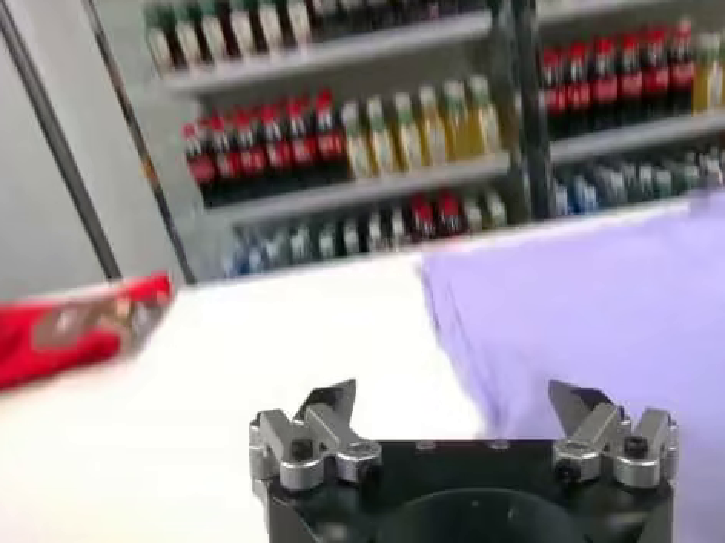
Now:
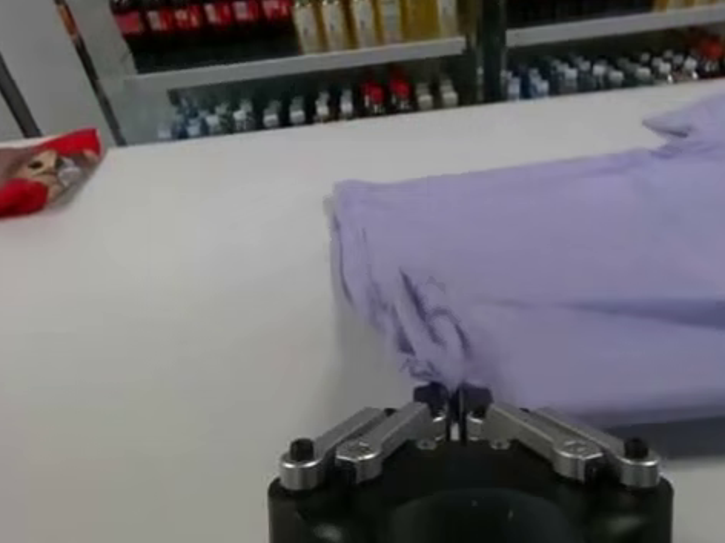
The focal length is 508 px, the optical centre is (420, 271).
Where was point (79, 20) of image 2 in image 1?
[158, 170]
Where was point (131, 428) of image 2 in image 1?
out of view
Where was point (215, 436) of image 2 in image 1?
out of view
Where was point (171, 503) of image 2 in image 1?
out of view
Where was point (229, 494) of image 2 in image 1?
out of view
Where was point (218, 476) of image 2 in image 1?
out of view
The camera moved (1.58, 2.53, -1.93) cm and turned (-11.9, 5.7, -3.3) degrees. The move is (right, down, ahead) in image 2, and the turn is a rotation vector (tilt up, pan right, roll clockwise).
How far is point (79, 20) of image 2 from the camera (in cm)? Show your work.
Same point in image 1: (158, 170)
Lens distortion: small
Without the rotation = (158, 170) rotated by (11.9, -5.7, 3.3) degrees = (78, 24)
Disparity in y = 24 − 20 = 4 px, too small to triangulate
Depth by eye ≈ 115.5 cm
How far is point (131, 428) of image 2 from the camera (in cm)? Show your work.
Same point in image 1: out of view, so can't triangulate
Depth by eye ≈ 28.2 cm
